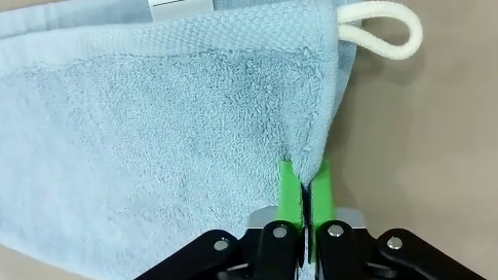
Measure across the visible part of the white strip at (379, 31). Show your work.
Physical size ≈ 1.9 cm
Edges: (379, 1), (379, 55)
Size in the image = 55 - 1 = 54 px
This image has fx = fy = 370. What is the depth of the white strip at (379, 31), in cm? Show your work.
Depth = focal length × physical size / size in the image = 370 × 1.9 / 54 = 13.0 cm
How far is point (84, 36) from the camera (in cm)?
15.4
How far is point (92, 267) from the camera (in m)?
0.20
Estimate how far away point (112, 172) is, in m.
0.17
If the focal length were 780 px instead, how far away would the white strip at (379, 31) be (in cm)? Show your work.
Depth = focal length × physical size / size in the image = 780 × 1.9 / 54 = 27.4 cm
